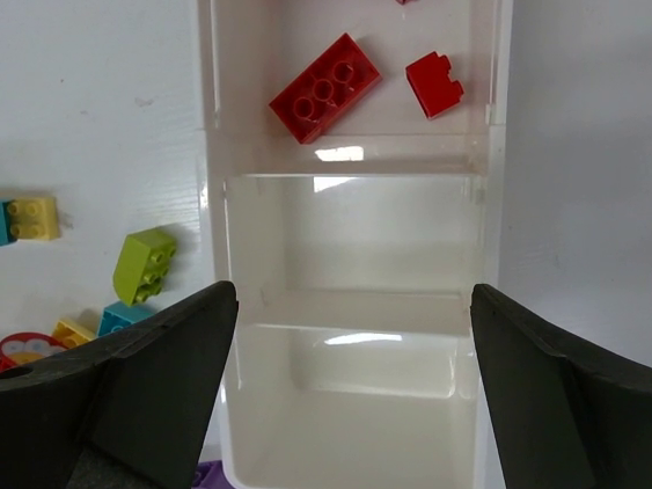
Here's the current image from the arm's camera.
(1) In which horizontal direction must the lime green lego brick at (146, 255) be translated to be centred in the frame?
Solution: right
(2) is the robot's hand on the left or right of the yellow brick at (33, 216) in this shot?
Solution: right
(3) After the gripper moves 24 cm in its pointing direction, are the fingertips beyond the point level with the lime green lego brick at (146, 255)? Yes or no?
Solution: yes
